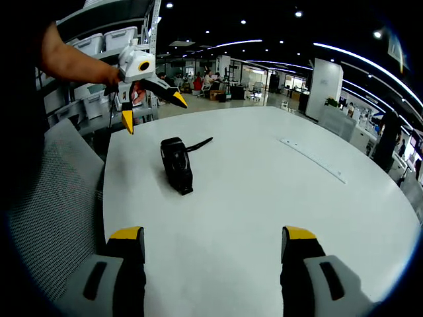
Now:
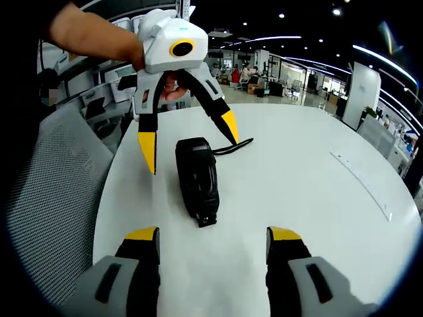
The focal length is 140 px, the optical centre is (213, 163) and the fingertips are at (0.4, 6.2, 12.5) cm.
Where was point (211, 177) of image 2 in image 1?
[185, 159]
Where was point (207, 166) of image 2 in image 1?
[183, 152]
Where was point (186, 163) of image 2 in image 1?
[170, 151]
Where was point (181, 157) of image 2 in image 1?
[165, 148]
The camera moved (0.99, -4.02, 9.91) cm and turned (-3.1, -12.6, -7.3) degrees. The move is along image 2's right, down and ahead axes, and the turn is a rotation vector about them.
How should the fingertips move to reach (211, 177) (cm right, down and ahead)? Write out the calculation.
Same point in image 1: (185, 159)
Lens distortion: small
Corrected for the turn = (185, 159) rotated by (3.1, 12.6, 7.3) degrees = (217, 150)
Shift in y = 150 - 177 = -27 px
Pixels from centre = 150 - 163 = -13 px
Depth = (focal length * move down - pixels from centre * move ahead) / shift = (140 * (-4.02) - (-13) * 9.91) / (-27) = (-562.8 - (-128.83)) / (-27) = -433.97 / (-27) = 16.1 cm
Right of the camera = (x - centre x) * depth / focal length = (211 - 213) * 16.1 / 140 = -0.2 cm
Down from the camera = (y - centre y) * depth / focal length = (177 - 163) * 16.1 / 140 = 1.6 cm
Offset = (right, down, depth) - fingertips = (-0.2, 1.6, 16.1) - (0.4, 6.2, 12.5) = (-0.6, -4.6, 3.6) cm
Would closing now pinch that exact spot? no
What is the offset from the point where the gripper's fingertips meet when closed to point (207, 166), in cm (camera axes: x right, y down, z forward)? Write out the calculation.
Same point in image 1: (183, 152)
Lens distortion: small
Corrected for the turn = (183, 152) rotated by (3.1, 12.6, 7.3) degrees = (216, 143)
Shift in y = 143 - 166 = -23 px
Pixels from centre = 143 - 163 = -20 px
Depth = (focal length * move down - pixels from centre * move ahead) / shift = (140 * (-4.02) - (-20) * 9.91) / (-23) = (-562.8 - (-198.2)) / (-23) = -364.6 / (-23) = 15.9 cm
Right of the camera = (x - centre x) * depth / focal length = (207 - 213) * 15.9 / 140 = -0.7 cm
Down from the camera = (y - centre y) * depth / focal length = (166 - 163) * 15.9 / 140 = 0.3 cm
Offset = (right, down, depth) - fingertips = (-0.7, 0.3, 15.9) - (0.4, 6.2, 12.5) = (-1.1, -5.9, 3.4) cm
Would closing now pinch that exact spot? no
